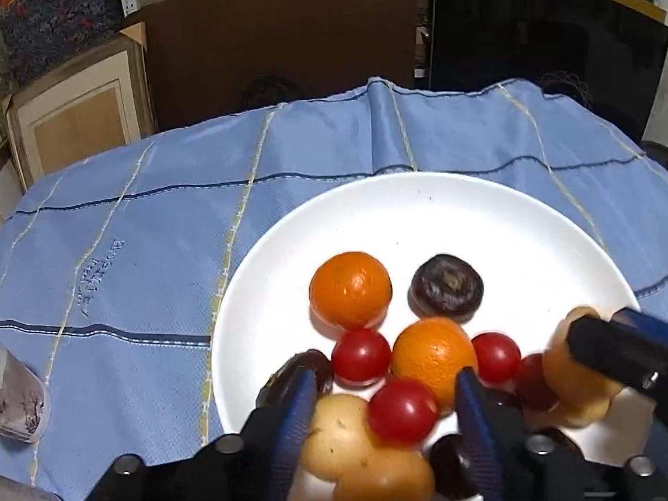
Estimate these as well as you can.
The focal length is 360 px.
To bring the white plate located at (x=447, y=196) to the middle of the view, should the viewport pan right or left?
Answer:
right
If this photo were mirrored left to right, would the part of the white plate located at (x=447, y=196) end up on the right half?
Answer:
no
